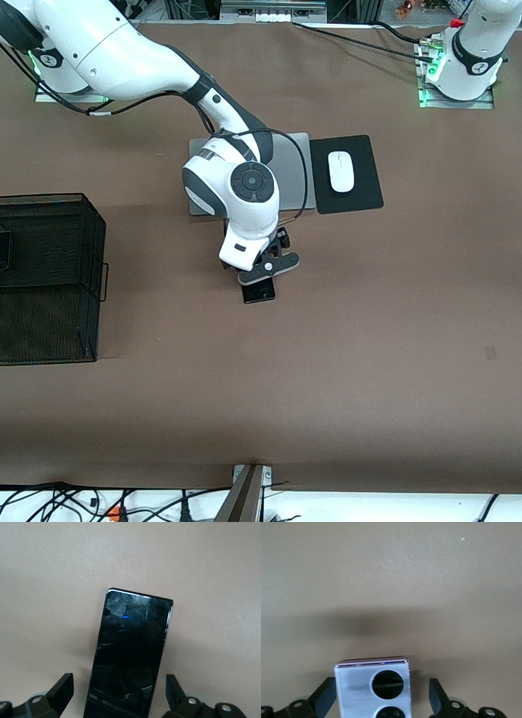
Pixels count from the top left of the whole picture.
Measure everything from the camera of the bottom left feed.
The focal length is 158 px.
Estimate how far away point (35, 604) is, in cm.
17.3
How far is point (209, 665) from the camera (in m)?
0.183
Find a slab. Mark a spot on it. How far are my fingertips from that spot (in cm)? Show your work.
Where the fingertips would meet: at (121, 678), depth ~ 16.4 cm
Slab: at (129, 652), depth ~ 17.2 cm
Forward = object depth - fingertip depth = 17.2 - 16.4 = 0.8 cm
Right of the fingertips ~ 0.9 cm
Down from the fingertips ~ -2.5 cm
Straight-line distance = sqrt(forward**2 + right**2 + down**2) = sqrt(0.8**2 + 0.9**2 + (-2.5)**2) = 2.8 cm
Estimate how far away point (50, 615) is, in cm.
17.4
